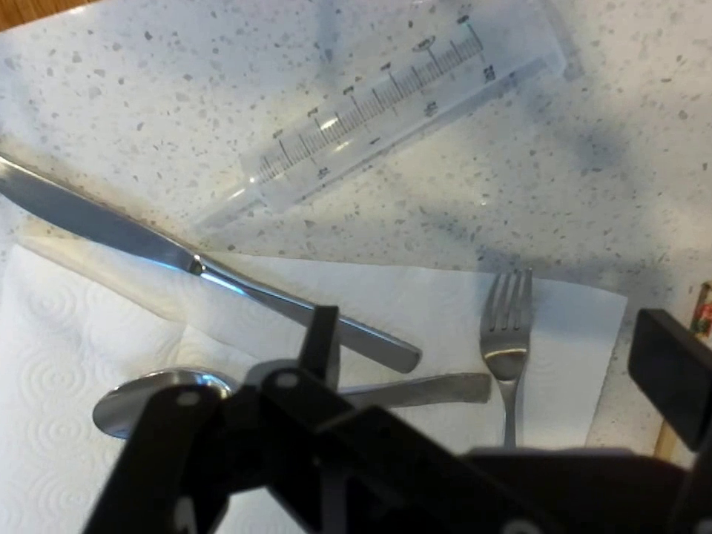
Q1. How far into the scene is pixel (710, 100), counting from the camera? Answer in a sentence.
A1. Pixel (710, 100) appears at a camera distance of 23.7 centimetres.

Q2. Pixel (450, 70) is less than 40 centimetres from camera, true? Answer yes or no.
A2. yes

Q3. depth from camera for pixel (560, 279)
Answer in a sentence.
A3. The camera's distance to pixel (560, 279) comes out to 26.8 centimetres.

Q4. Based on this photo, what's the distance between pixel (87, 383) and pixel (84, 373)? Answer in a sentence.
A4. Taking depth into account, pixel (87, 383) and pixel (84, 373) are 0.6 centimetres apart.

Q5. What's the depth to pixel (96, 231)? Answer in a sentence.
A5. The picture puts pixel (96, 231) at a depth of 26.6 centimetres.

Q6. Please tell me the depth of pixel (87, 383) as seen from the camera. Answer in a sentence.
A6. The z-distance from the camera to pixel (87, 383) is 28.8 centimetres.

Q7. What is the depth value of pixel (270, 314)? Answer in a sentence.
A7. Pixel (270, 314) appears at a camera distance of 27.7 centimetres.

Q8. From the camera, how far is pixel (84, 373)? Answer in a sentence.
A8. In this image, the depth of pixel (84, 373) is roughly 28.6 centimetres.

